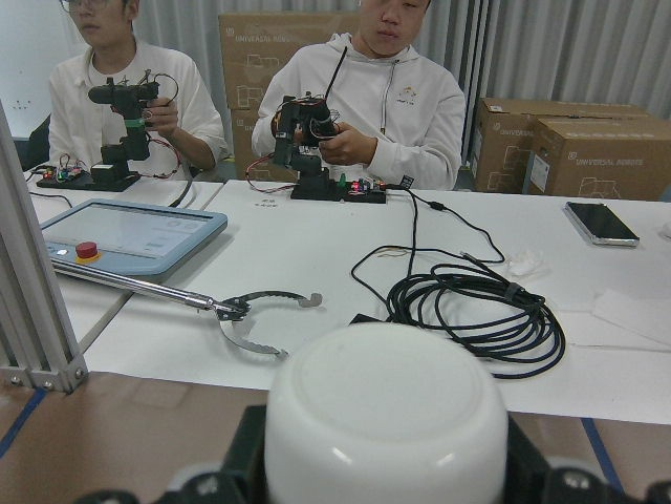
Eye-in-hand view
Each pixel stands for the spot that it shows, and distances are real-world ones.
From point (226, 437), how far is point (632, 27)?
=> 3.36 m
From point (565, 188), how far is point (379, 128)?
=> 1.52 m
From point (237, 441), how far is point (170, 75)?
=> 1.39 m
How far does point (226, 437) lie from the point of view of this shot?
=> 0.40 m
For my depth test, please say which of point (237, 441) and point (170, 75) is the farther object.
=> Point (170, 75)
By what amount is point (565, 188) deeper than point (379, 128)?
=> 1.12 m
